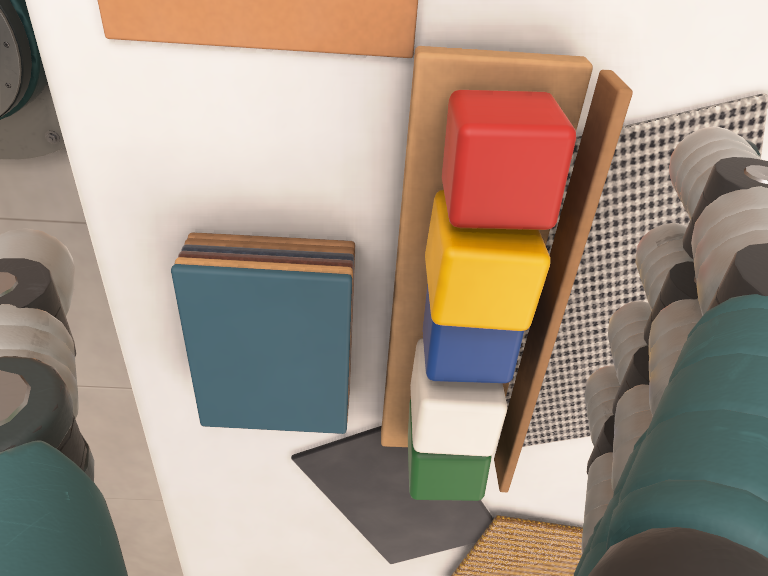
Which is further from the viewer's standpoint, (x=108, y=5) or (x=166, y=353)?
(x=166, y=353)

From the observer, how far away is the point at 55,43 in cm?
35.1

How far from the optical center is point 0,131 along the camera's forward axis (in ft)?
3.57

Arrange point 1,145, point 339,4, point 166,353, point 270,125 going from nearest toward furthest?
point 339,4 < point 270,125 < point 166,353 < point 1,145

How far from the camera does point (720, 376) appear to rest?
2.44 inches

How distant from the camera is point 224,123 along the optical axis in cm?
38.0

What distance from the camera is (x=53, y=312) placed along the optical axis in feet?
0.39

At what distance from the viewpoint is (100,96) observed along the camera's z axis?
370mm

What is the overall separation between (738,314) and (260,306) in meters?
0.36

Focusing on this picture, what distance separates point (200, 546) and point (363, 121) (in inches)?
21.20

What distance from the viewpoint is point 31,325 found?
0.11 metres

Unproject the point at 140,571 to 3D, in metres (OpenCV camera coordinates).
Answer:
(-0.864, 1.006, 2.114)

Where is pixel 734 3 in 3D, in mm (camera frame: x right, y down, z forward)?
(198, -161, 337)

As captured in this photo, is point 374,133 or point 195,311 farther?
point 195,311

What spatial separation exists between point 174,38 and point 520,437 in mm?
362

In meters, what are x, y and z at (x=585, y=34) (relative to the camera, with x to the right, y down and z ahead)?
(0.117, -0.148, 0.347)

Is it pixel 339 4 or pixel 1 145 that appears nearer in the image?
pixel 339 4

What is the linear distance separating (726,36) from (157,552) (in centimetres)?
221.7

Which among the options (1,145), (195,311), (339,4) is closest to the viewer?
(339,4)

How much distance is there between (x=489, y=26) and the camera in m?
0.34

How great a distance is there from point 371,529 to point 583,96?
498 millimetres

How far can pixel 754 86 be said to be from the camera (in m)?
0.36

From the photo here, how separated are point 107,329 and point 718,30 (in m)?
1.41
